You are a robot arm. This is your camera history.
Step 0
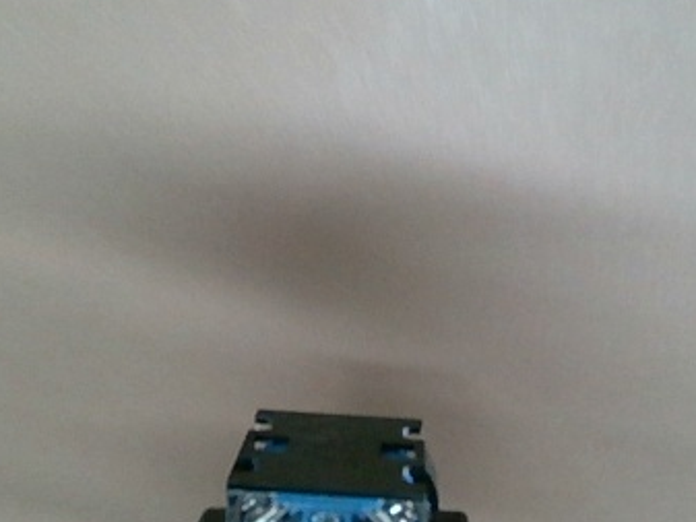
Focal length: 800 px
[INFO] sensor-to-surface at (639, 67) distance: 21 centimetres
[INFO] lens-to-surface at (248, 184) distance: 23 centimetres
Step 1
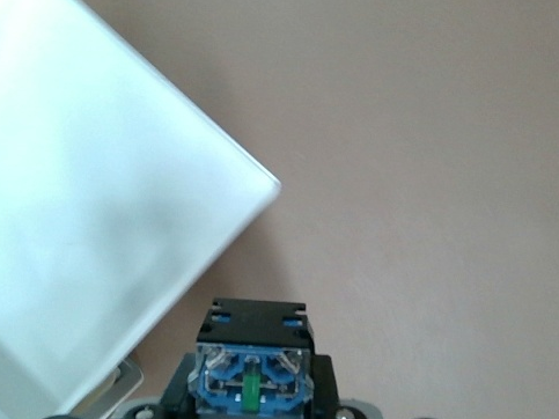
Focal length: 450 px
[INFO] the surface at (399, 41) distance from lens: 39 centimetres
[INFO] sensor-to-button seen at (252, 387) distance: 13 centimetres
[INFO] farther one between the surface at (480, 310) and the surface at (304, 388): The surface at (480, 310)
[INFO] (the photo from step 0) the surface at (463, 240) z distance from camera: 22 centimetres
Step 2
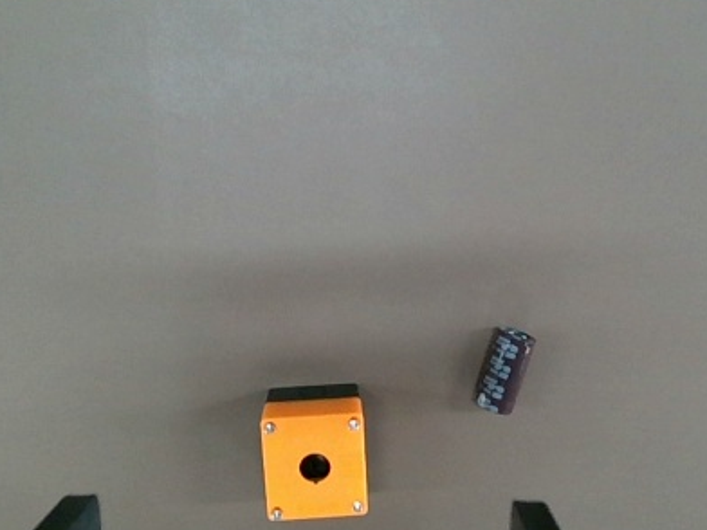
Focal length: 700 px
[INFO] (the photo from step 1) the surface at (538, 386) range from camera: 37 centimetres
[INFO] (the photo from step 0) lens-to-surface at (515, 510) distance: 24 centimetres
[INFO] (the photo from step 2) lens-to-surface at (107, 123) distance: 50 centimetres
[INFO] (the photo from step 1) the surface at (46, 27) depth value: 33 centimetres
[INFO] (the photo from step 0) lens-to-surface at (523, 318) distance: 23 centimetres
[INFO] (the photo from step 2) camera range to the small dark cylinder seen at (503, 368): 52 centimetres
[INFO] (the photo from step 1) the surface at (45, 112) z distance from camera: 33 centimetres
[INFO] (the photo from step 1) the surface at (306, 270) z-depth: 39 centimetres
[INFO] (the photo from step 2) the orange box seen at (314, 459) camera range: 51 centimetres
